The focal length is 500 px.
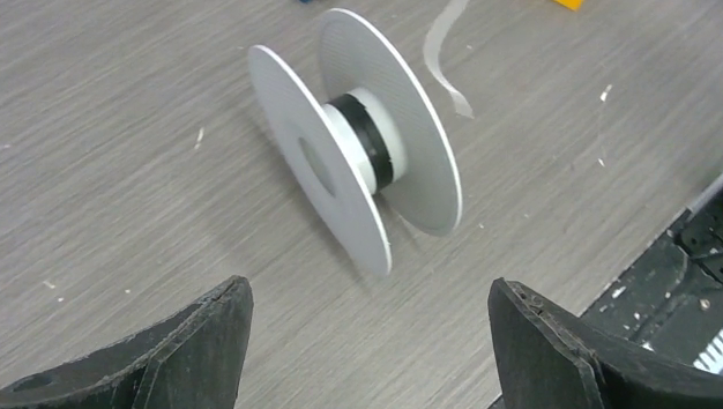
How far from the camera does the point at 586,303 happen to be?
476mm

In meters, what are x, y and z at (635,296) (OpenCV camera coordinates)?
(0.275, 0.092, 0.481)

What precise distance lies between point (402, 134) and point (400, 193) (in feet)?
0.277

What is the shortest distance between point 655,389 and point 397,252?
421 mm

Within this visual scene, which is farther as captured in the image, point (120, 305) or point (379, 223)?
point (120, 305)

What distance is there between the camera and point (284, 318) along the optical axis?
453 mm

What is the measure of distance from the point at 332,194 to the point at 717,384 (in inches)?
13.13

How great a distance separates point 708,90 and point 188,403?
67.3 centimetres

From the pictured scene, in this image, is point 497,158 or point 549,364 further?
point 497,158

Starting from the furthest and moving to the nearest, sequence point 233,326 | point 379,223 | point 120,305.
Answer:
point 120,305
point 379,223
point 233,326

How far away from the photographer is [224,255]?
0.467 m

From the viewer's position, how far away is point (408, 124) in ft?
1.141

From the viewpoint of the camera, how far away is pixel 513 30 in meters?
0.576

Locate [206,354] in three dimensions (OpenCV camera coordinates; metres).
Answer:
(-0.033, 0.032, 0.107)

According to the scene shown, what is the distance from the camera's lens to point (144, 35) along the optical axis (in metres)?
0.537

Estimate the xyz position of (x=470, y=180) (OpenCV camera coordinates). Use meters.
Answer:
(0.113, -0.024, 0.510)

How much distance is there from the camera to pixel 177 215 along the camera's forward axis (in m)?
0.477

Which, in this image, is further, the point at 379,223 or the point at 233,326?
the point at 379,223

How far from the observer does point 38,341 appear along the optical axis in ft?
1.418

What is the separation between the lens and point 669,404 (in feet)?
0.183

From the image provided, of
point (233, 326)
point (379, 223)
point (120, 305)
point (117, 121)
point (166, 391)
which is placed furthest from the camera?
point (117, 121)

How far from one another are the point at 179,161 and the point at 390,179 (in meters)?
0.227

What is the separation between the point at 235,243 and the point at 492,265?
24.8 cm
